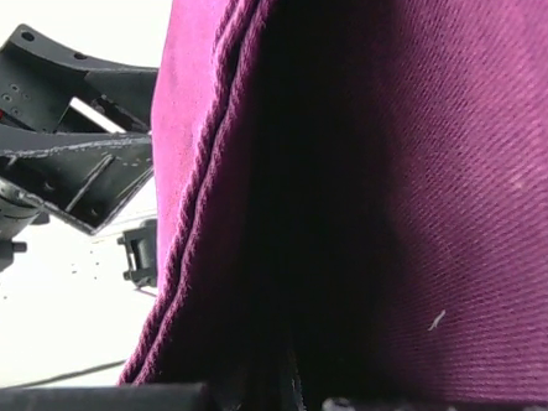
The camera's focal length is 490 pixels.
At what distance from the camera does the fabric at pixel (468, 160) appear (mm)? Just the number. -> 72
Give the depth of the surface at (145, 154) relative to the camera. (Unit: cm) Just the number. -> 27.0
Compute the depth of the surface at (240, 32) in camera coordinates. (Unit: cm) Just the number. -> 8.1
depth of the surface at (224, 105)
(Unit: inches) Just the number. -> 3.2
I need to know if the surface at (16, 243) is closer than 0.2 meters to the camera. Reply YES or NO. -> NO
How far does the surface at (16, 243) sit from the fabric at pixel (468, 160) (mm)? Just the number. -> 421
